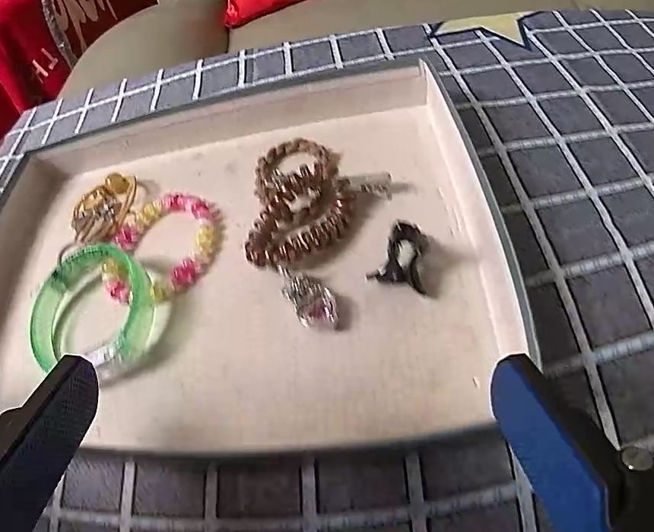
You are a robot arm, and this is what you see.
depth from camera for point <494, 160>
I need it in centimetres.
24.1 centimetres
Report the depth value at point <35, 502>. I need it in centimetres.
7.0 centimetres
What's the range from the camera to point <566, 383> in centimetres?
16.5 centimetres
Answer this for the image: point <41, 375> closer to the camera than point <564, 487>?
no
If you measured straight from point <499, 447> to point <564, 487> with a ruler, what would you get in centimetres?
9.0 centimetres
